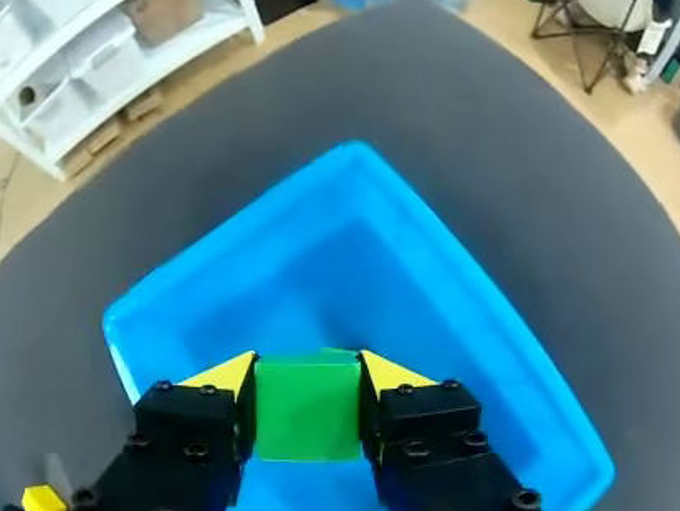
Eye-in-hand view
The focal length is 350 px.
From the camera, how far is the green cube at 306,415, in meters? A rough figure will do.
0.11 m.
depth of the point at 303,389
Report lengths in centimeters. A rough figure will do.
11 cm.
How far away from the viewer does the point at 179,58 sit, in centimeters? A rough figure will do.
112 cm.
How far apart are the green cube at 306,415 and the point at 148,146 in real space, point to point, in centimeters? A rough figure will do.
28 cm.
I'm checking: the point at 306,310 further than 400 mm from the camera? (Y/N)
N.
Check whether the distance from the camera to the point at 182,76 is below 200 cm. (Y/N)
Y.
